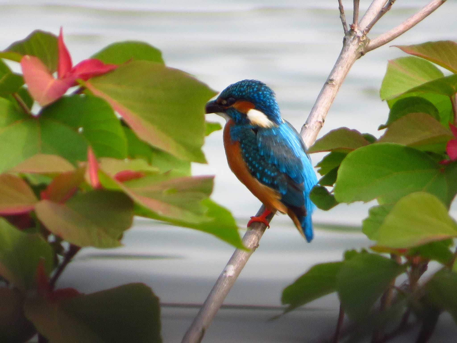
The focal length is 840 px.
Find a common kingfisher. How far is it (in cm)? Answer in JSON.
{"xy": [267, 152], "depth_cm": 60.4}
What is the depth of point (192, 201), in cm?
35.1
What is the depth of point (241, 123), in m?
0.652
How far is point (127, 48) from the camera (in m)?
0.403
